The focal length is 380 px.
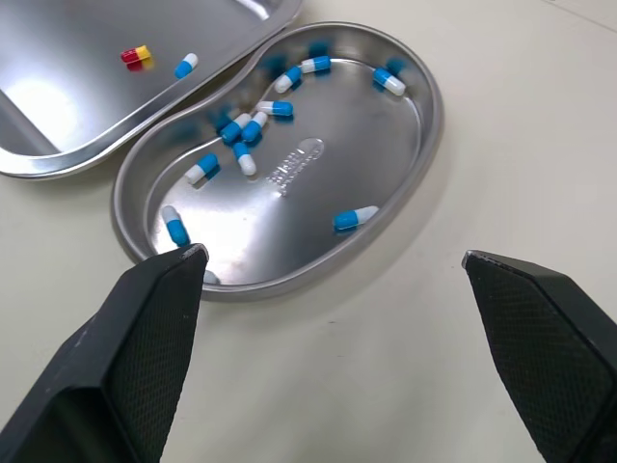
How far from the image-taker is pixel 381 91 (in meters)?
0.22

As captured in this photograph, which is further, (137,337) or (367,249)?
(367,249)

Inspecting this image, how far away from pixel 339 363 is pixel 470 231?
89 millimetres

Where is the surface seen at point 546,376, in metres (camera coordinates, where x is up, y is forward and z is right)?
(-0.027, 0.069, 0.044)

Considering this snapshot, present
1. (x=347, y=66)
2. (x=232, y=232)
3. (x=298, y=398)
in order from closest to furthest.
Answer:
(x=298, y=398)
(x=232, y=232)
(x=347, y=66)

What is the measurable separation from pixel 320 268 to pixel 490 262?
7.7cm

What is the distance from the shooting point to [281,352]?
6.28 inches

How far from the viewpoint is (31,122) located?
0.730 ft

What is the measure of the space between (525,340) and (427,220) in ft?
0.38

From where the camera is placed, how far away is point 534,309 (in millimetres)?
73

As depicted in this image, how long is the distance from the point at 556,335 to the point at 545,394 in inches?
0.50

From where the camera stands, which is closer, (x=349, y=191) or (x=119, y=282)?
(x=119, y=282)

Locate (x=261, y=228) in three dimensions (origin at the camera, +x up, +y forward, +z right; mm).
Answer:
(3, 186, -24)

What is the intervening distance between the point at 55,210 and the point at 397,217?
0.18m

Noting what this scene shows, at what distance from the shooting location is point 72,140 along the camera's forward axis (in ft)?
0.71

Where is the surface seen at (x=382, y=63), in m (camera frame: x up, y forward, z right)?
(0.102, 0.223, 0.043)

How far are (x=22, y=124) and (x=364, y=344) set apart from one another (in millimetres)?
232

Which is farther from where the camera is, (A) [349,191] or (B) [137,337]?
(A) [349,191]

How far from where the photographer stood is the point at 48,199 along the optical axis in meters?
0.20

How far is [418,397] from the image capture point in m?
0.15

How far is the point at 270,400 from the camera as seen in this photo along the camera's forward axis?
151 mm

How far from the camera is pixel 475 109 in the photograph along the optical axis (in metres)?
0.22

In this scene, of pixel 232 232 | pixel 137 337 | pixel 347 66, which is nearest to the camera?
pixel 137 337
